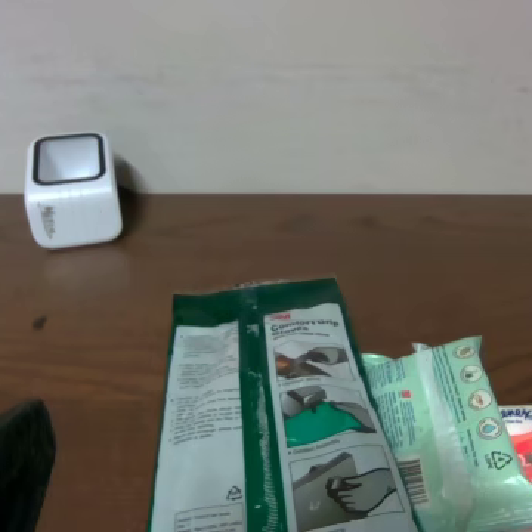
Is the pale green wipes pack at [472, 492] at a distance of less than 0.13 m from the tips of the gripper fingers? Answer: no
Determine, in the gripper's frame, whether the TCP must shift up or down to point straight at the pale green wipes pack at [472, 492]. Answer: down
